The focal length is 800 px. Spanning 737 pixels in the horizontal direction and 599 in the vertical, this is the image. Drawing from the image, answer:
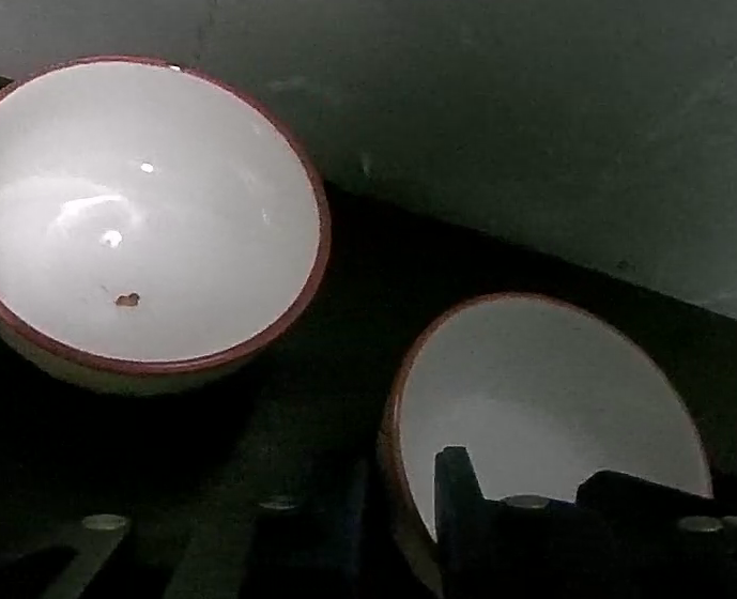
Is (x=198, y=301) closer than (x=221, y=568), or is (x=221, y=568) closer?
(x=221, y=568)

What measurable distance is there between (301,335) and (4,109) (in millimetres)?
93

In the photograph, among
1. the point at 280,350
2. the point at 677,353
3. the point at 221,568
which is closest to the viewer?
the point at 221,568

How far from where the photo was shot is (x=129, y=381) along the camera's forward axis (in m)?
0.151

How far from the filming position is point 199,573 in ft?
0.285

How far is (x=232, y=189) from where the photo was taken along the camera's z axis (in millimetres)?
193

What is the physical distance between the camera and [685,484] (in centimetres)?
19.2

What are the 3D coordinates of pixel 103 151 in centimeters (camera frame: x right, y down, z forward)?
(-6.4, -3.5, 18.5)

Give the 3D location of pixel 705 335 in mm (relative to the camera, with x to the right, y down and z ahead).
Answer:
(119, 13, 270)

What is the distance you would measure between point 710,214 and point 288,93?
14.0 cm

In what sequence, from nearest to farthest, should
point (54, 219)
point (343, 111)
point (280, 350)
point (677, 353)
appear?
point (54, 219), point (280, 350), point (343, 111), point (677, 353)

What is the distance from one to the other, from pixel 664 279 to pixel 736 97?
0.083 metres

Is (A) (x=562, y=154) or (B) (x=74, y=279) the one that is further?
(A) (x=562, y=154)

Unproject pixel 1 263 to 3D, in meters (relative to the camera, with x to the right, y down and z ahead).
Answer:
(-0.079, -0.007, 0.162)

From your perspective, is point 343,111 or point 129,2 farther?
point 343,111

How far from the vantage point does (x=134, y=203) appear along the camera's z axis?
192mm

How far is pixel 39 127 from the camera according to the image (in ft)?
0.570

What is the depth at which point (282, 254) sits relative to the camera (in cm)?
18.4

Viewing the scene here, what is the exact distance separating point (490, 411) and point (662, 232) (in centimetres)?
10.5

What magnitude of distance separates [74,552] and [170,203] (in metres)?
0.119

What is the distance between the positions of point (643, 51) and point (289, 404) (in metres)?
0.130

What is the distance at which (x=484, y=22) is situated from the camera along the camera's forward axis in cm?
19.8

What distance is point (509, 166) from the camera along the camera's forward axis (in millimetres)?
238
